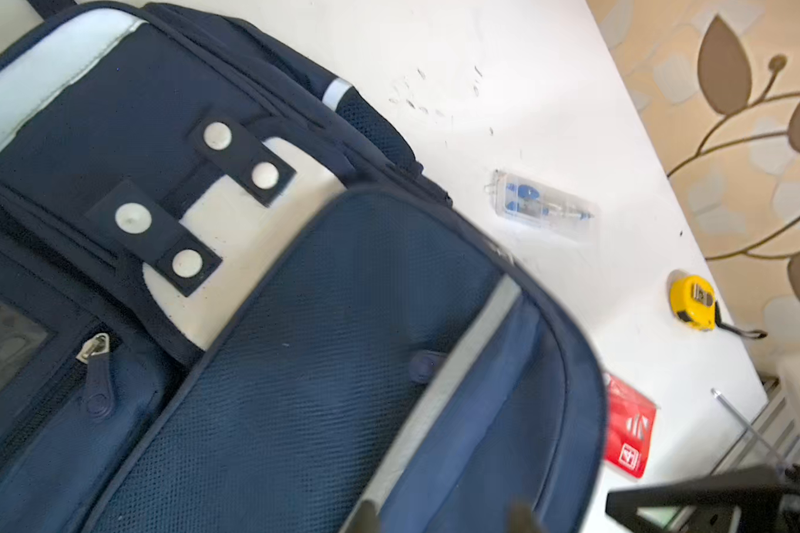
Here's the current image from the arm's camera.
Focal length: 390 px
If a tag for the gripper must sit beside it facing away from the metal zip slider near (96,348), should it go on the gripper's right or left side?
1. left 2. right
-> 2.
If crop_x is updated from the red packet near (632,409)'s center x to the metal zip slider's center x, does the crop move toward the left or right?
1. right 2. left
-> 2.
If the true camera distance of the metal zip slider were mistakenly recorded as the distance of the red packet near (632,409), would the recorded value for the red packet near (632,409) be too high or too low?
1. too low 2. too high
-> 1.
Suppose a fan blew on the red packet near (632,409) from the side that faces away from the centre of the picture. Which way would it get pushed, right or left?
1. right 2. left
-> 2.
Would the bag near (229,225) be right of centre in a horizontally flipped copy of this image?
1. no 2. yes
-> 2.
